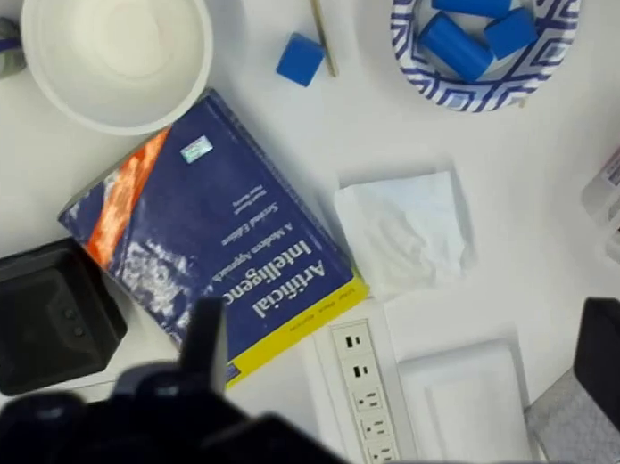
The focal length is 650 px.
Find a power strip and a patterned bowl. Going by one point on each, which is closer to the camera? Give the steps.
Power strip: pixel (367, 397), depth: about 72.4 cm
Patterned bowl: pixel (552, 50), depth: about 54.3 cm
Compare the depths: 54.3 < 72.4
Closer: patterned bowl
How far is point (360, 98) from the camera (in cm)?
60.0
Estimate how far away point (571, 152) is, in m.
0.611
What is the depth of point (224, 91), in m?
0.603
